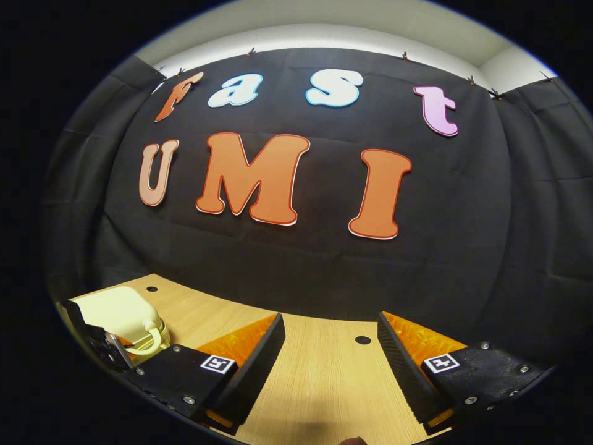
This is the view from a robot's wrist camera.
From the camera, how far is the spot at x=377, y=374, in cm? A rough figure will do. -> 34 cm, roughly.
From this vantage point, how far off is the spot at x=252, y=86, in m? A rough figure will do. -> 0.57 m from the camera.
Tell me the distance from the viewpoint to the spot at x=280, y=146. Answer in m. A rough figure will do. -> The depth is 0.56 m.
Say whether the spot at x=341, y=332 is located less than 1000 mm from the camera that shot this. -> yes
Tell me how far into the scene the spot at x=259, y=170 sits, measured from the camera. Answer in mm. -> 578 mm, roughly.
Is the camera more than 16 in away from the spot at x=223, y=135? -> yes
